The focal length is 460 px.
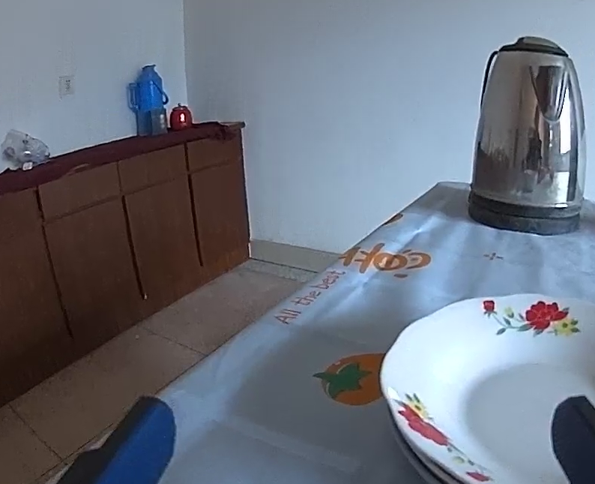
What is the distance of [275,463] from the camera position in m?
0.21

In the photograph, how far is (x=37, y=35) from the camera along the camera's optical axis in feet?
5.80

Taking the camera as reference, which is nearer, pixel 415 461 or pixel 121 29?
pixel 415 461

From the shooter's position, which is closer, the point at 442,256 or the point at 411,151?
the point at 442,256

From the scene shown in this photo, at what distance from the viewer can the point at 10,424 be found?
1.37m

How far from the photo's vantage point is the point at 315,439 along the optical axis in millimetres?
230

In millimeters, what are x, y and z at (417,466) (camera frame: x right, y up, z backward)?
(47, -92, -167)

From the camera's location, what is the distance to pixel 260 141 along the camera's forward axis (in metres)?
2.43

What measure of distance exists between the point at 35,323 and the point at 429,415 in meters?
1.79

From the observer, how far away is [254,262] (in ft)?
8.76

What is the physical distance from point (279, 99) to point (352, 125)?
17.37 inches

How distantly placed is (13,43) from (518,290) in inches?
87.63

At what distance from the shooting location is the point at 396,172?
2.03m

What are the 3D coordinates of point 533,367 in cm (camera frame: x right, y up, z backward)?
(13.9, -7.4, -24.0)

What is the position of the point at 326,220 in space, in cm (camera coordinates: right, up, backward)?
(14.6, 10.7, -234.3)

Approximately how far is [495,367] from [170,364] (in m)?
1.68

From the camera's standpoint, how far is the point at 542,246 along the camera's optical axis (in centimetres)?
46.7

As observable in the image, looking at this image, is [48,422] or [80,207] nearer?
[48,422]

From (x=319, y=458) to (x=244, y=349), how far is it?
4.66 inches

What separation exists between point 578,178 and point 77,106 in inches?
87.69

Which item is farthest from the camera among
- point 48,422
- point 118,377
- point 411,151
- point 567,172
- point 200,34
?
point 200,34

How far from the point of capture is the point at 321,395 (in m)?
0.26

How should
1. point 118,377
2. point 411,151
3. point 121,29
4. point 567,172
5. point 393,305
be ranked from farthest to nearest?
point 121,29
point 411,151
point 118,377
point 567,172
point 393,305
